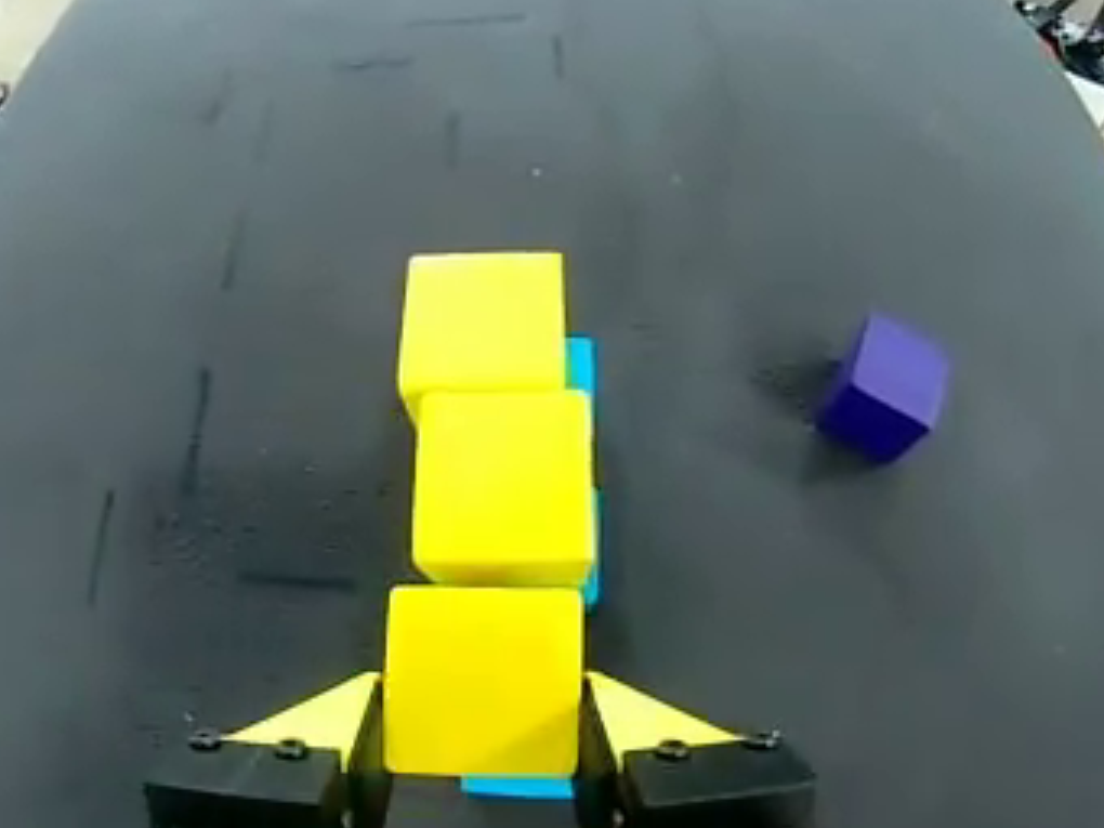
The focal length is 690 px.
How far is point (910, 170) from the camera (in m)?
0.246
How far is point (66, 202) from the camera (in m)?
0.277
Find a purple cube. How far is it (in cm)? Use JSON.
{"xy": [884, 401], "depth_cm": 17.5}
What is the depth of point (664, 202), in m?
0.245
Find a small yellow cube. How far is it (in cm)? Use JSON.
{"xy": [501, 488], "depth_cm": 11.2}
